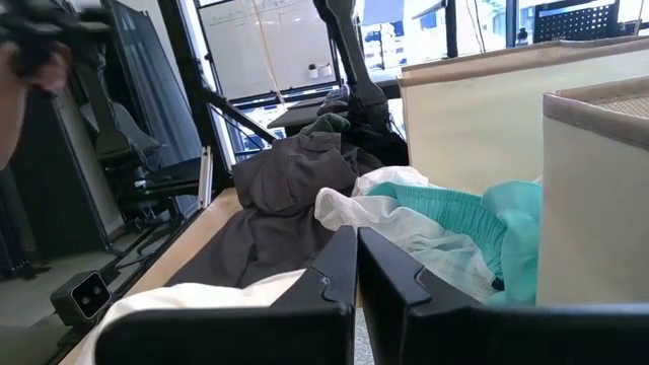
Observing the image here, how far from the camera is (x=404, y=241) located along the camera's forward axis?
0.34 m

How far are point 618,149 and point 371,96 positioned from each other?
583 mm

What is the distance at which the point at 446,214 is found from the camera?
33.5 centimetres

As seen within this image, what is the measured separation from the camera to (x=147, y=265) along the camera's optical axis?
510 mm

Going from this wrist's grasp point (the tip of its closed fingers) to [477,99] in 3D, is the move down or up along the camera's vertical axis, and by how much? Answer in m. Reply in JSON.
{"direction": "up", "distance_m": 0.119}

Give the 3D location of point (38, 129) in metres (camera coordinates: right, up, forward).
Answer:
(-2.165, 0.409, 2.421)

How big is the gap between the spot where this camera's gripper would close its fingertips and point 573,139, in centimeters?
10.9

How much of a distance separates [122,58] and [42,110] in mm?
696

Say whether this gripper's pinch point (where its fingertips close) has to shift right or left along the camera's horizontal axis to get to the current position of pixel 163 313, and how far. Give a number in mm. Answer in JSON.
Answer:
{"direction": "left", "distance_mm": 28}

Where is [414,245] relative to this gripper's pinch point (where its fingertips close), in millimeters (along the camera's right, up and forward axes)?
(77, -45, 226)

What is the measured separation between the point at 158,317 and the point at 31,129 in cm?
327.1

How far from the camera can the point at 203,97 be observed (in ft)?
2.42

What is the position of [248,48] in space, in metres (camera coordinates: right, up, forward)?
(-0.756, 1.288, 3.099)

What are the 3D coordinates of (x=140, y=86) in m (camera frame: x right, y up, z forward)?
(-1.426, 0.738, 2.467)

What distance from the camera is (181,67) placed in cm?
71.7

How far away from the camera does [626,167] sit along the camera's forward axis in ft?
0.39

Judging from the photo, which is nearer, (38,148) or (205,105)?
(205,105)

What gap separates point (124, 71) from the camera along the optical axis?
94.36 inches

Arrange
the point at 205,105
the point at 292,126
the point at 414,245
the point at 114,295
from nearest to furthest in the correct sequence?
the point at 414,245, the point at 114,295, the point at 205,105, the point at 292,126

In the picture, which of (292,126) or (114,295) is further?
(292,126)

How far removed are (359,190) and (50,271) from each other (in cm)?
314.5

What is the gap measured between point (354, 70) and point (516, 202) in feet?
1.70

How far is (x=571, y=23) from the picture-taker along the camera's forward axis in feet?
6.51

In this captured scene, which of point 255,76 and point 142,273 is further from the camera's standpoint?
point 255,76

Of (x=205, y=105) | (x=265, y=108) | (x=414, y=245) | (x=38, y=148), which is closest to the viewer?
(x=414, y=245)

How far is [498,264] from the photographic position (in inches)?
10.53

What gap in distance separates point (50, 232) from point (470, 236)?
3.48 metres
